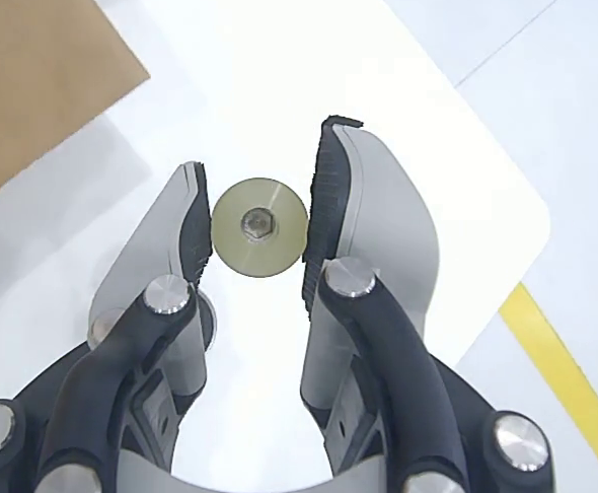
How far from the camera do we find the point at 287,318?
38.0 centimetres

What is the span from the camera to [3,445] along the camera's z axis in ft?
0.248

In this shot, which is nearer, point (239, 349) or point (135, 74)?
point (135, 74)

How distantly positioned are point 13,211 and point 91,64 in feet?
0.549

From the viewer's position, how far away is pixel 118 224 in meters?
0.331

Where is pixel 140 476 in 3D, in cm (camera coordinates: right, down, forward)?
(-2.1, 3.1, 7.2)

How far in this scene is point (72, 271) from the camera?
32.4cm

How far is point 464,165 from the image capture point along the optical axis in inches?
16.90

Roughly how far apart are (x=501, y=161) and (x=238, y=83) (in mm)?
243

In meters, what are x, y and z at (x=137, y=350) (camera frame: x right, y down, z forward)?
(-0.027, 0.018, 0.085)

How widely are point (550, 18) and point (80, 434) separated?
1512 millimetres

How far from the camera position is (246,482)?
1.240 feet

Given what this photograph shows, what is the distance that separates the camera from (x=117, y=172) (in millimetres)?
328

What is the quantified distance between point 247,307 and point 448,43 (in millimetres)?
1030

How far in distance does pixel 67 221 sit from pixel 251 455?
204mm

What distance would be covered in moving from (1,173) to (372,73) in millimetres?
295

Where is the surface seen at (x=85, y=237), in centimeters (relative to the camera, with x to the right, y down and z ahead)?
(-14.1, 0.0, 32.5)

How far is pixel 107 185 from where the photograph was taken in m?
0.327

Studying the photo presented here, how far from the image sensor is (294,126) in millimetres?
371
